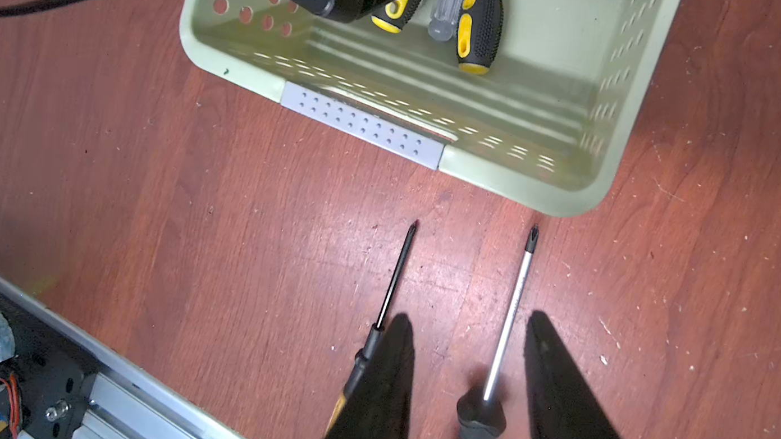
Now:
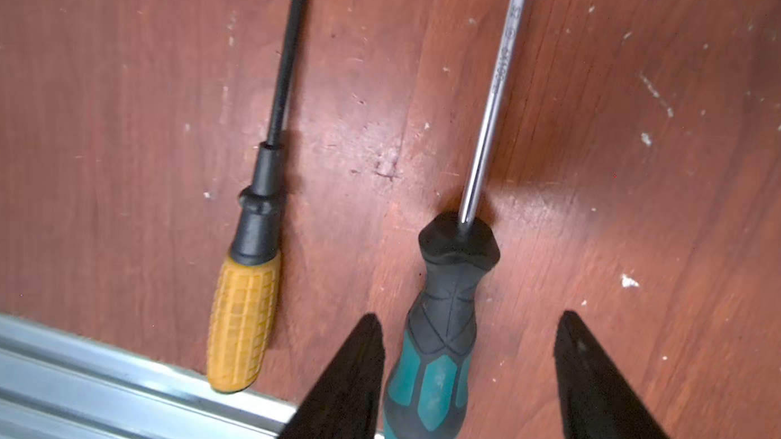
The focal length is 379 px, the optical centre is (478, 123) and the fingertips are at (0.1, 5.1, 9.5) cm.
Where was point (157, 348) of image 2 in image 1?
out of view
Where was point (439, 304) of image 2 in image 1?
out of view
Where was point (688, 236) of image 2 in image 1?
[635, 434]
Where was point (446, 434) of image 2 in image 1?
out of view
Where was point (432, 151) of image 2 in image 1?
[470, 344]
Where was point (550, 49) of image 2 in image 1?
[544, 294]
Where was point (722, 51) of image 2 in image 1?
[648, 312]
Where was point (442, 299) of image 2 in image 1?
out of view
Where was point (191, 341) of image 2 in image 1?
out of view
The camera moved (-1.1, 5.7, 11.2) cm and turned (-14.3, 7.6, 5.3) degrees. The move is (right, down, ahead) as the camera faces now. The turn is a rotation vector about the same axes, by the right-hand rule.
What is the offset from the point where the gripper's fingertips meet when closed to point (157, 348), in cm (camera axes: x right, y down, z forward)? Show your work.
Same point in image 1: out of view, so can't triangulate
Depth by eye ≈ 17.0 cm
Right of the camera ≈ -14.4 cm
Down from the camera ≈ 9.4 cm
From the fingertips = (right, down, depth) - fingertips = (-14.4, 9.4, 17.0) - (0.1, 5.1, 9.5) = (-14.5, 4.3, 7.5) cm
Would closing now pinch that exact spot? no
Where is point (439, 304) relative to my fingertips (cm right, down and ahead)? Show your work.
Same point in image 1: out of view, so can't triangulate
Depth by eye ≈ 13.3 cm
Right of the camera ≈ -1.4 cm
Down from the camera ≈ 5.9 cm
From the fingertips = (right, down, depth) - fingertips = (-1.4, 5.9, 13.3) - (0.1, 5.1, 9.5) = (-1.5, 0.8, 3.8) cm
Would closing now pinch that exact spot? no
